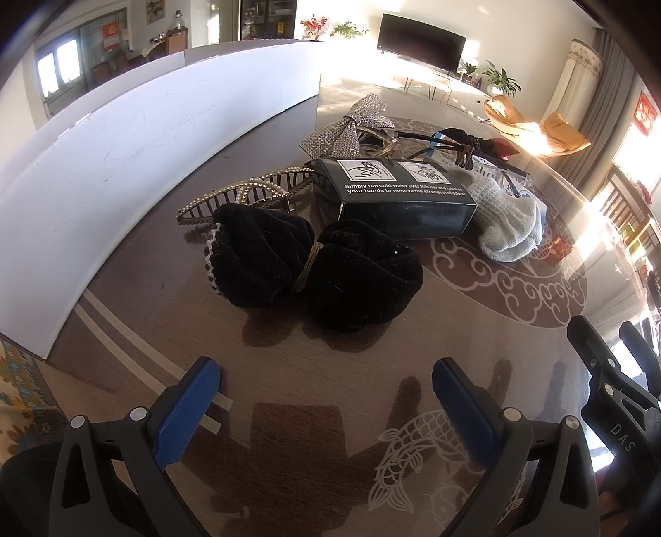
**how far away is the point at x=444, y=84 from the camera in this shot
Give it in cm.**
About 173.6 cm.

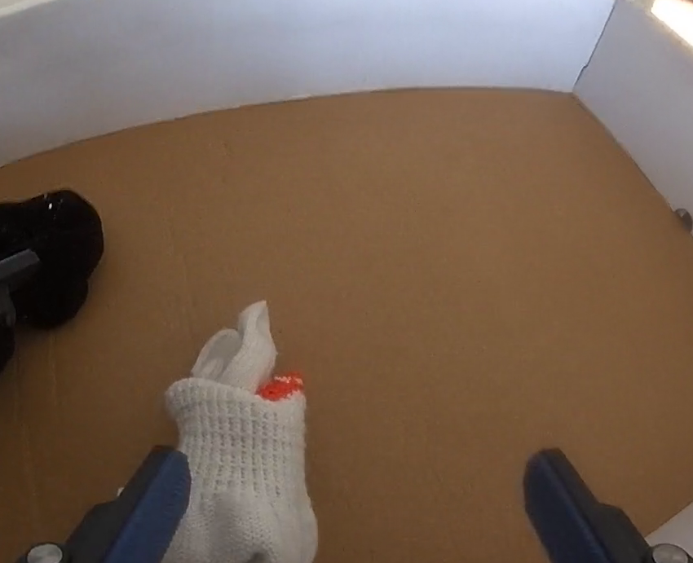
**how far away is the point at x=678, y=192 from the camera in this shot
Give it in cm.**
About 26.1 cm.

